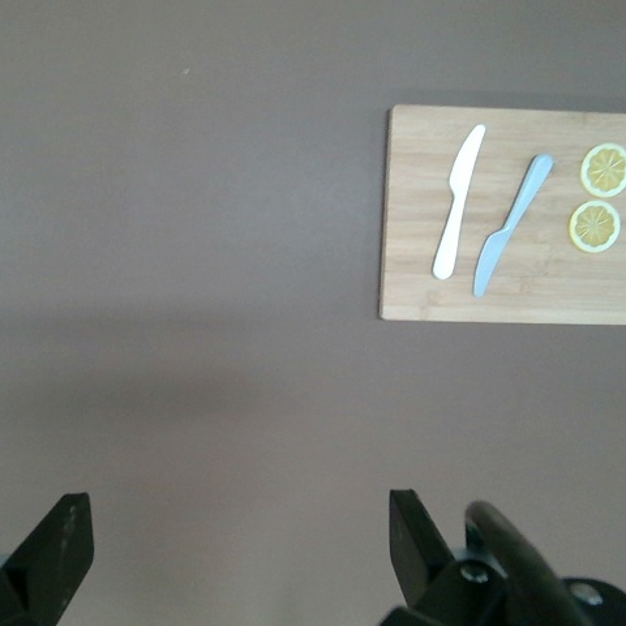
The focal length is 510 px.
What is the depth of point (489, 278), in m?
0.580
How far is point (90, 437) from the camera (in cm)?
59.8
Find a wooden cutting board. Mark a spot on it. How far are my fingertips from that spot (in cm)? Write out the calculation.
Where the fingertips would meet: pixel (240, 498), depth ~ 16.4 cm
Wooden cutting board: pixel (547, 281), depth ~ 58.3 cm
Ahead = object depth - fingertip depth = 58.3 - 16.4 = 41.9 cm
Right of the fingertips ~ 32.9 cm
Down from the fingertips ~ -9.9 cm
Distance = sqrt(ahead**2 + right**2 + down**2) = sqrt(41.9**2 + 32.9**2 + (-9.9)**2) = 54.2 cm
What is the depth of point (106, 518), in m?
0.611
